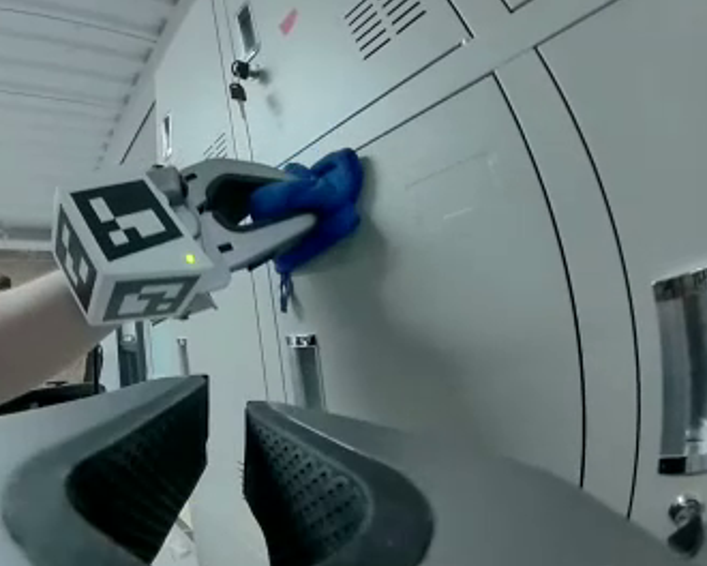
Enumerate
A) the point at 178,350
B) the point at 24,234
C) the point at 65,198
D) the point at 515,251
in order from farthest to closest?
the point at 24,234, the point at 178,350, the point at 515,251, the point at 65,198

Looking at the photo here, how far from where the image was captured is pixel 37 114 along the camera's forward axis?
142.6 cm

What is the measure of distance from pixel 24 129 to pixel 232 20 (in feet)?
9.03

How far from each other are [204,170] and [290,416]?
21.2cm

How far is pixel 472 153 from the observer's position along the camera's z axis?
0.707 ft

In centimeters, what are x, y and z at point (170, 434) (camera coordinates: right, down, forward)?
(-4.6, 4.4, 7.6)

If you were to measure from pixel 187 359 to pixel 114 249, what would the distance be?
0.42m

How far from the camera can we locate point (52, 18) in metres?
0.86

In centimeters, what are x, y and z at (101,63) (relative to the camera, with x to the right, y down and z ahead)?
(-149.6, -139.6, 131.9)

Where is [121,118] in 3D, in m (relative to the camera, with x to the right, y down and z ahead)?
(-1.757, -1.290, 1.875)

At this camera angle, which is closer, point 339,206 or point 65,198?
point 65,198

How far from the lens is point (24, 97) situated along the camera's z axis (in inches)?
48.08

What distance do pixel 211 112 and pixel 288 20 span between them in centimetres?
19.0

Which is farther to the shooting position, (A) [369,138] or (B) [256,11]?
(B) [256,11]

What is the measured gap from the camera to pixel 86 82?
140.0 cm

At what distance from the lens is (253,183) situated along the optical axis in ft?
0.83

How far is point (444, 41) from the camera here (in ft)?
0.69

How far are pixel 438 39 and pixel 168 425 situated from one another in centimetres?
28.3

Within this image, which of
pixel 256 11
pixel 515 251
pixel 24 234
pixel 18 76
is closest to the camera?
pixel 515 251

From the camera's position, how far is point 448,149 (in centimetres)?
22.5

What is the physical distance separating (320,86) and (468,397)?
11.49 inches

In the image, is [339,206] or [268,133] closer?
[339,206]

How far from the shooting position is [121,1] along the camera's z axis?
3.281 ft
